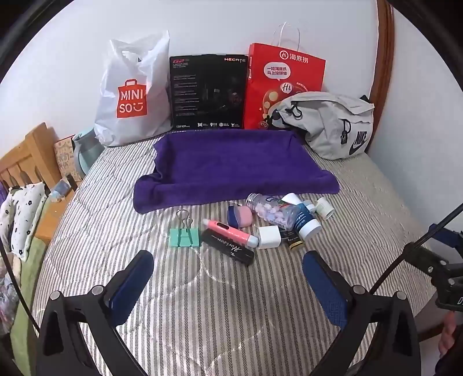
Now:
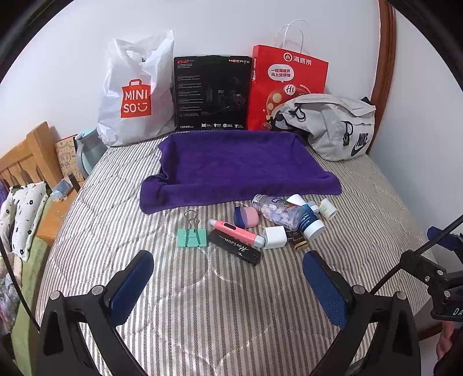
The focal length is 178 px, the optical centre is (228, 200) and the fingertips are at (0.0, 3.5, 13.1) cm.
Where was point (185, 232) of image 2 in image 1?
[178, 231]
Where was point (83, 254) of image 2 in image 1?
[78, 253]
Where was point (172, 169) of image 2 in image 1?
[166, 169]
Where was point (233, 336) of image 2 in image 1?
[224, 338]
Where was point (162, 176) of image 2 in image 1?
[156, 176]
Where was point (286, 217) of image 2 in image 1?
[281, 217]
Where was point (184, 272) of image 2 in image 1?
[176, 272]
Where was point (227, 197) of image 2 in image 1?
[221, 196]
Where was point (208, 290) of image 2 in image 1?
[200, 290]
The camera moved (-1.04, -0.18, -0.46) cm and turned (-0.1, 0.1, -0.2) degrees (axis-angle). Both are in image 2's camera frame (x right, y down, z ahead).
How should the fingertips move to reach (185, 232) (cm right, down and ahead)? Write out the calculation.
Same point in image 1: (178, 231)
Lens distortion: small
Corrected for the turn = (178, 231) rotated by (0.1, -0.1, 0.2) degrees = (178, 231)
Disparity in x = 178 - 185 = -7 px, too small to triangulate
Depth ≈ 24.8 cm
Right of the camera ≈ -6.2 cm
Down from the camera ≈ 4.5 cm
Offset = (right, down, depth) - fingertips = (-6.2, 4.5, 24.8) - (0.0, 3.5, 13.1) = (-6.2, 1.0, 11.7) cm
Would the fingertips close on that exact spot? no
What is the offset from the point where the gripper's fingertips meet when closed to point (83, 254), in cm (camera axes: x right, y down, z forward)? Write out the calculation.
Same point in image 1: (78, 253)
Lens distortion: too large to triangulate
Depth ≈ 21.5 cm
Right of the camera ≈ -24.5 cm
Down from the camera ≈ 9.0 cm
Offset = (right, down, depth) - fingertips = (-24.5, 9.0, 21.5) - (0.0, 3.5, 13.1) = (-24.5, 5.5, 8.4) cm
Would the fingertips close on that exact spot? no
